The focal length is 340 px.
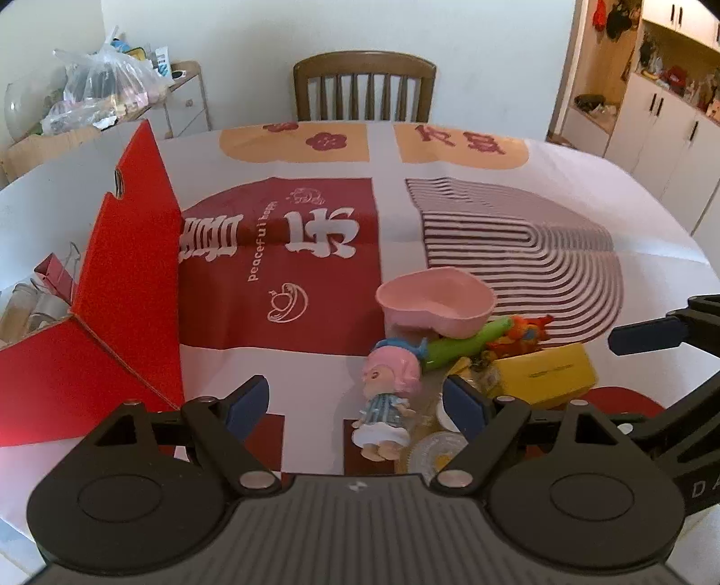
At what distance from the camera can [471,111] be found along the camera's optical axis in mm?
1007

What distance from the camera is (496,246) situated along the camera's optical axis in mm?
269

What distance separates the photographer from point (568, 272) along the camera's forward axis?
10.09 inches

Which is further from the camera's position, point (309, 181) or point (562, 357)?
point (309, 181)

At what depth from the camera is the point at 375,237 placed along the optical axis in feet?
0.89

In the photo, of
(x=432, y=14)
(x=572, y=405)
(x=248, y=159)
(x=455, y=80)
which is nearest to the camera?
(x=572, y=405)

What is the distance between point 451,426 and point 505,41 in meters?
1.20

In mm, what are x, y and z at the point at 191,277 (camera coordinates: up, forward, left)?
(17, 240, 128)

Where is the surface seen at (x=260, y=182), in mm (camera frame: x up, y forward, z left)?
(126, 338, 104)

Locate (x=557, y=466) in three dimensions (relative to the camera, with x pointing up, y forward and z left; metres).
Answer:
(-0.035, 0.055, -0.042)

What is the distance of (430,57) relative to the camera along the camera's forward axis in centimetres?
85.9

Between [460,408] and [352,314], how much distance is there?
118 mm

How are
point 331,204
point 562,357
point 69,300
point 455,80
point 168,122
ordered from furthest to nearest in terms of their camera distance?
1. point 455,80
2. point 168,122
3. point 331,204
4. point 69,300
5. point 562,357

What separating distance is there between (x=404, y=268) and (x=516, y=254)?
103 millimetres

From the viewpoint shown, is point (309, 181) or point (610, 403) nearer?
point (610, 403)

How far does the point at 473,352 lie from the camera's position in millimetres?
196

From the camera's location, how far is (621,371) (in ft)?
0.64

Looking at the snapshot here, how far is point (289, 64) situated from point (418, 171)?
0.83m

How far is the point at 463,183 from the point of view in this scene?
13.60 inches

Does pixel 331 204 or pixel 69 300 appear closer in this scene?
pixel 69 300

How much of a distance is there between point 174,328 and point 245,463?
0.17 metres

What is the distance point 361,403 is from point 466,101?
114.9cm

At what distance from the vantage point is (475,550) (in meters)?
0.04
